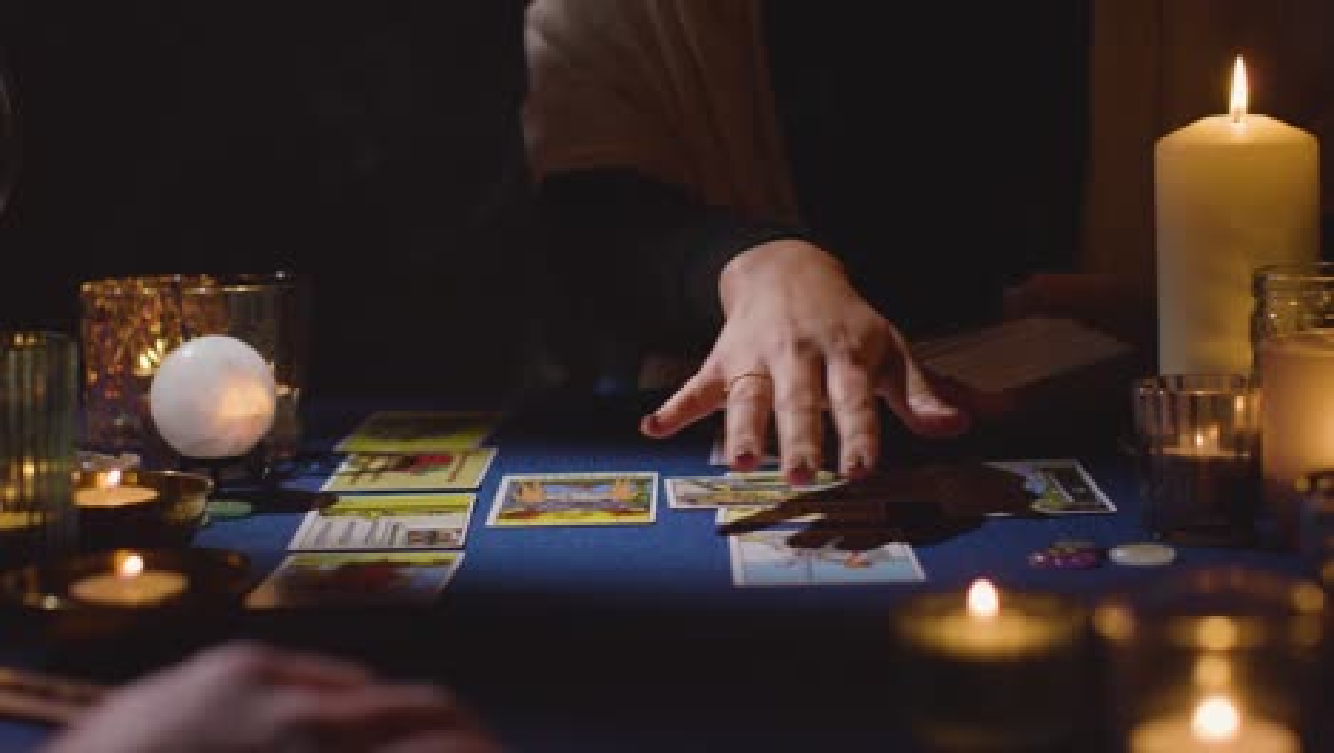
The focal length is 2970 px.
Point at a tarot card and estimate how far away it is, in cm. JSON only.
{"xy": [357, 580], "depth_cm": 159.8}
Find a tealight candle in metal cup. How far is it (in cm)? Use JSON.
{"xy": [138, 509], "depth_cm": 163.2}
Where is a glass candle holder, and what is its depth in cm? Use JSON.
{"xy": [163, 329], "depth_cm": 188.2}
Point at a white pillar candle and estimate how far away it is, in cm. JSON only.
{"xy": [1227, 229], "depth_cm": 178.6}
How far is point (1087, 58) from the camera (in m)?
2.481
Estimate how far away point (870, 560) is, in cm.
160.0
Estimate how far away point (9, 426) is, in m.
1.579
